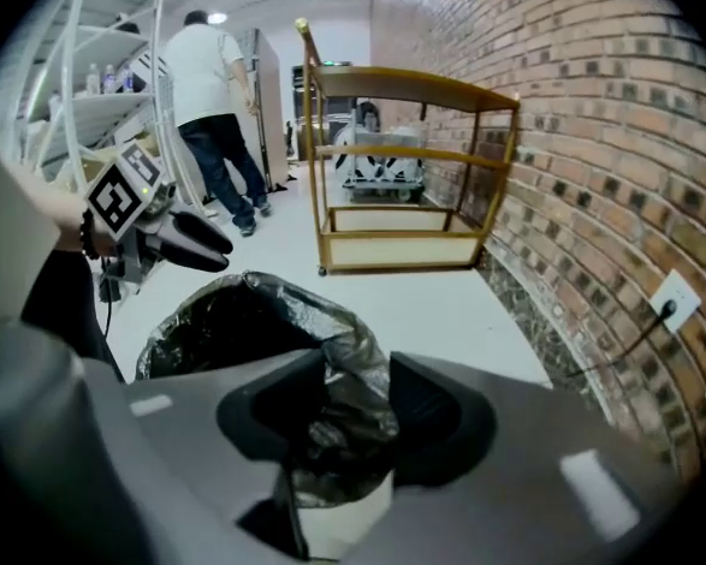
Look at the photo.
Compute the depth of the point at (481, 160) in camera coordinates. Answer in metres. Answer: 0.422 m.
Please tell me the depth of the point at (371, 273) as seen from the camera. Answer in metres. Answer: 0.724 m.
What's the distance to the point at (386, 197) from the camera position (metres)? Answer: 1.497 m.
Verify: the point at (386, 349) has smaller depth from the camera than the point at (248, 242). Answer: Yes.
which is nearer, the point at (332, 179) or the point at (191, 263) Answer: The point at (191, 263).
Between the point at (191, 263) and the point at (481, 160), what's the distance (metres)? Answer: 0.738 m.
